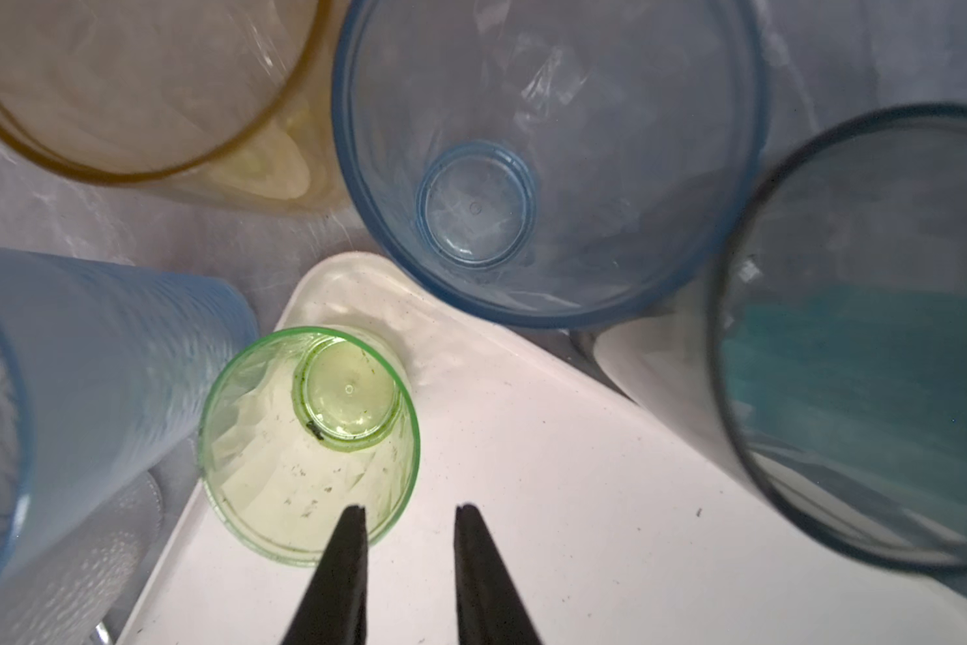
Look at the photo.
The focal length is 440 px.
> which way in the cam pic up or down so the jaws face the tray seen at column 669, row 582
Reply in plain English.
Shift down.
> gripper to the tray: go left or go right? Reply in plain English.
I'd say right.
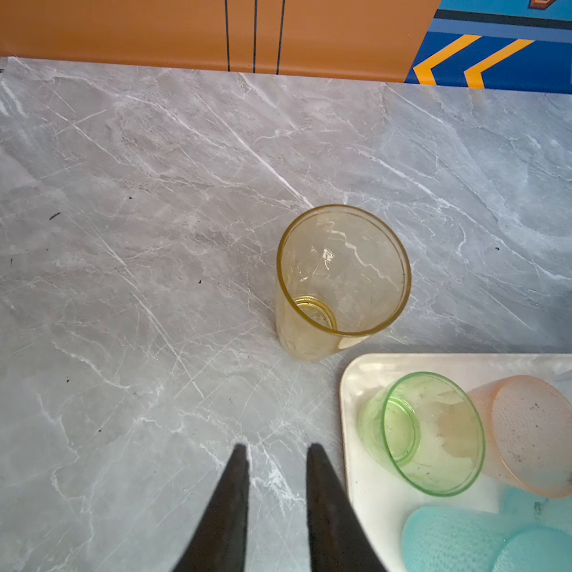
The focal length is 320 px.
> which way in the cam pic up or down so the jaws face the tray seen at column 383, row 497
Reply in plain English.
Shift down.
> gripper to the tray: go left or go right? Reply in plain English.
I'd say right.
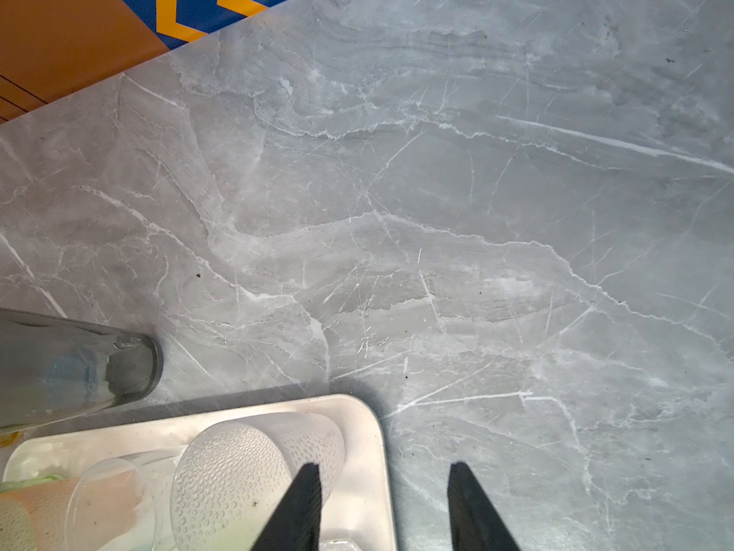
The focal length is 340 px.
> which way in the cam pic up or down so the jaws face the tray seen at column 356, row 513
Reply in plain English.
Shift down.
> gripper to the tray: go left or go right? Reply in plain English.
I'd say left.
